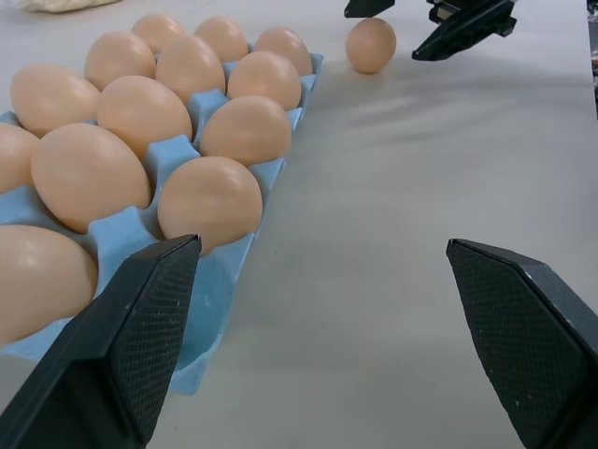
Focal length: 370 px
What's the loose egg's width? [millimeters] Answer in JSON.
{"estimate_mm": 38}

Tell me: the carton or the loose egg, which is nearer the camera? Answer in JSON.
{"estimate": "carton"}

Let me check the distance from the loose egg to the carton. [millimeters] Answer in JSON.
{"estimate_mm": 230}

